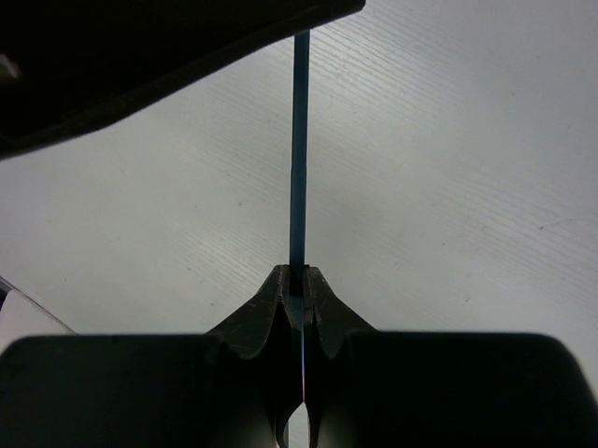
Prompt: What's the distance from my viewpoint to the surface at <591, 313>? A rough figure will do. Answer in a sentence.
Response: The surface at <591, 313> lies at roughly 0.24 metres from the camera.

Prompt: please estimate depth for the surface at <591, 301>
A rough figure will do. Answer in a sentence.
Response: The surface at <591, 301> has a depth from the camera of 0.24 metres.

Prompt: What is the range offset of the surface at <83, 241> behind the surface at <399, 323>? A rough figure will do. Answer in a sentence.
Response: Behind the surface at <399, 323>, at a greater camera distance, sits the surface at <83, 241>, by 0.06 metres.

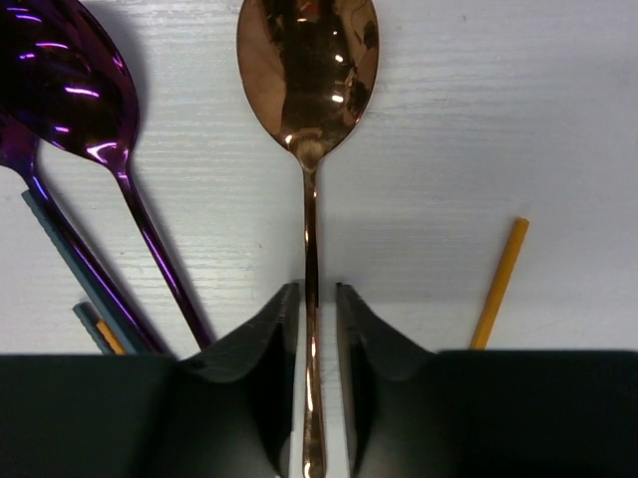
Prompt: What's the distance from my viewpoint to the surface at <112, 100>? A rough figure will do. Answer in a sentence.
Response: The surface at <112, 100> lies at roughly 0.11 metres from the camera.

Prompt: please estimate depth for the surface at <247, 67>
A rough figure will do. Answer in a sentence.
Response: The surface at <247, 67> has a depth from the camera of 0.11 metres.

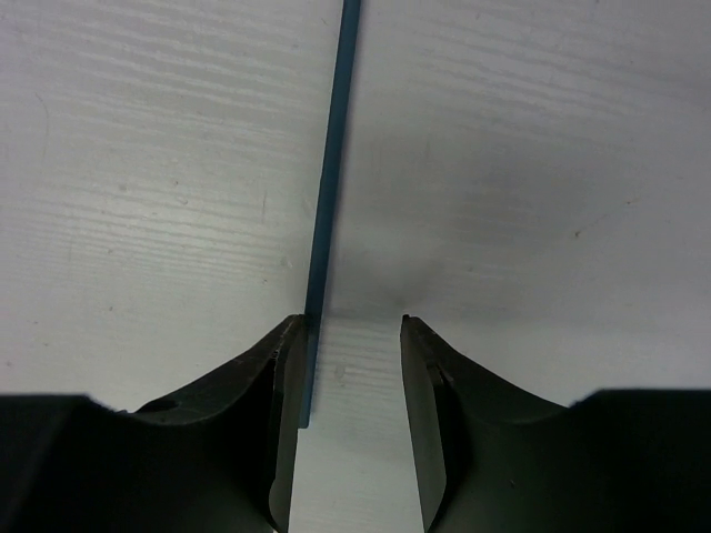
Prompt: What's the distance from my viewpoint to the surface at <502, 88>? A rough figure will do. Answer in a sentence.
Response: The surface at <502, 88> lies at roughly 0.12 metres from the camera.

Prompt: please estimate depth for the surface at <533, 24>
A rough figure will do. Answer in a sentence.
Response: The surface at <533, 24> has a depth from the camera of 0.11 metres.

